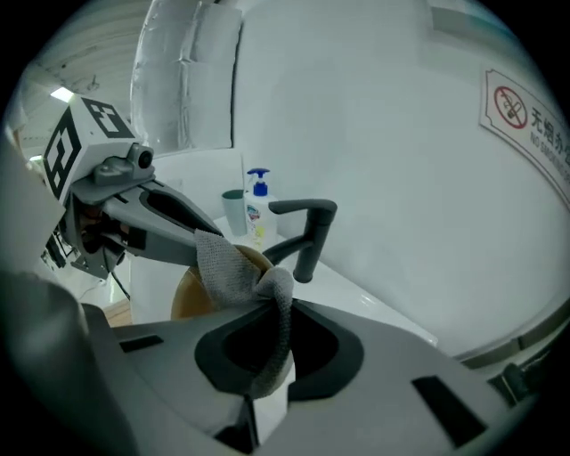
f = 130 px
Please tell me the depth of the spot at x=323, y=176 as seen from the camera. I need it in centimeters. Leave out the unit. 27.2
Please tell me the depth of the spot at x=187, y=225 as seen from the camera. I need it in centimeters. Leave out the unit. 12.2
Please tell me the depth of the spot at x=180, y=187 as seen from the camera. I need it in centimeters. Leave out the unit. 36.3
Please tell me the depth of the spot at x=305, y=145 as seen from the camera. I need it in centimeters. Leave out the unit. 27.6
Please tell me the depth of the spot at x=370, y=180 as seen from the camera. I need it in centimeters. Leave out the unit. 20.8
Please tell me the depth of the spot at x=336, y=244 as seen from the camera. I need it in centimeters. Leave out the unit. 30.2
